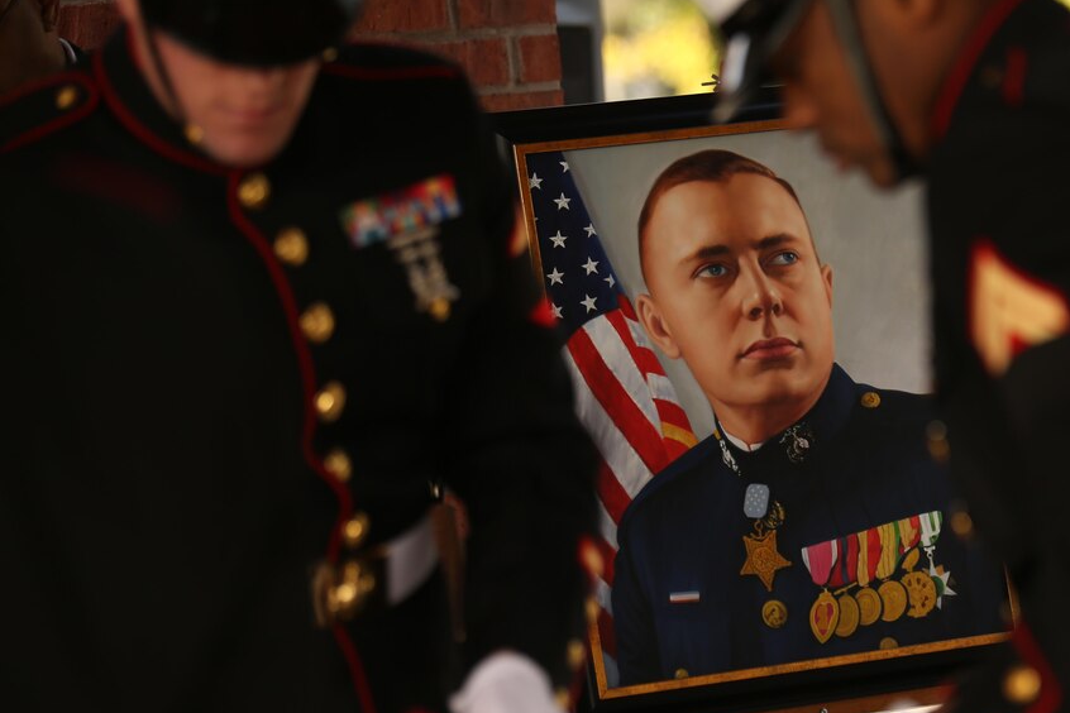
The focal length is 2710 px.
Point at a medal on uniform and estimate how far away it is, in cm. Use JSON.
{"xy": [411, 237], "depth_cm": 237.3}
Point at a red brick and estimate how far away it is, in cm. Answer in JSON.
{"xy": [505, 3], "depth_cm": 327.1}
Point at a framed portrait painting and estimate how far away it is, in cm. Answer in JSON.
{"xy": [749, 420], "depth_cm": 309.9}
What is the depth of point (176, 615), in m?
1.65
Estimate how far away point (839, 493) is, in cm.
309.1
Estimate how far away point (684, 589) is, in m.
3.06
